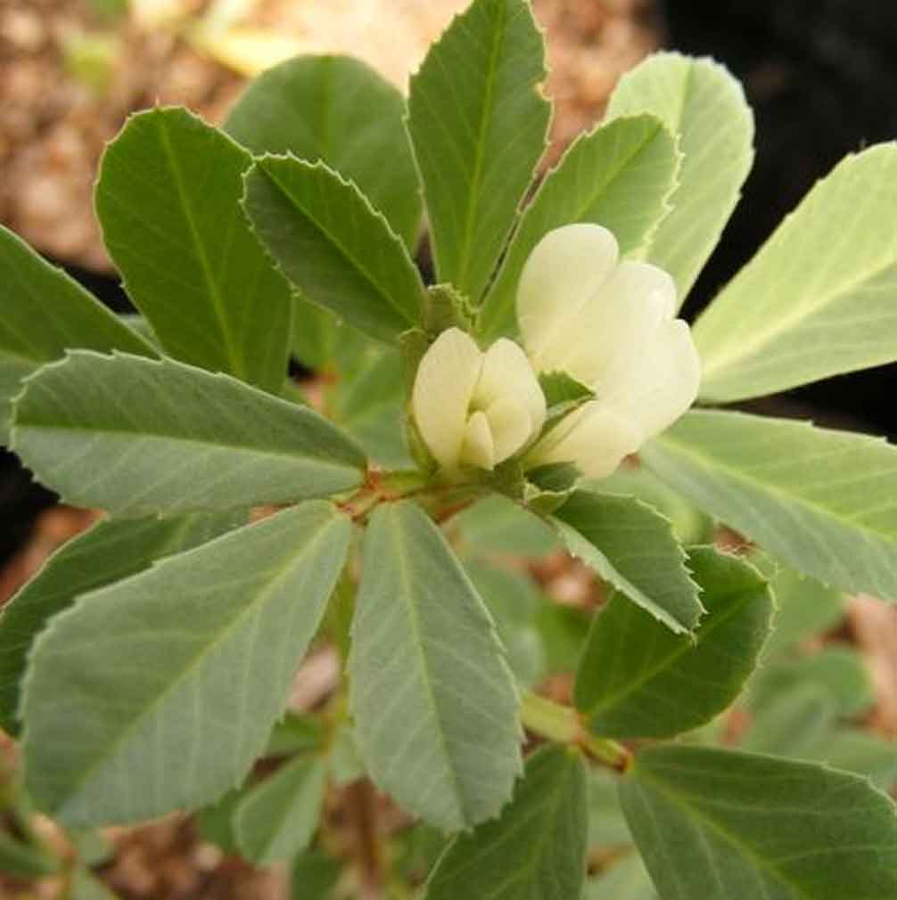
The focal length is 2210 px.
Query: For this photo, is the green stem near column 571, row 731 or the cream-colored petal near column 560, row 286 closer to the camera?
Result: The cream-colored petal
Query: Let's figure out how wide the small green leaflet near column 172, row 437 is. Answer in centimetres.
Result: Approximately 1.0 cm
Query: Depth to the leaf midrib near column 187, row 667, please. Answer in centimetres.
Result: Approximately 13.6 cm
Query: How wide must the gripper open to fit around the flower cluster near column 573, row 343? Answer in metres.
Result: Approximately 0.019 m
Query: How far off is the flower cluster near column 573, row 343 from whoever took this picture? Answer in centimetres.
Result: Approximately 14.7 cm
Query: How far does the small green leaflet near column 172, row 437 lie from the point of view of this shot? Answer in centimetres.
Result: Approximately 14.2 cm
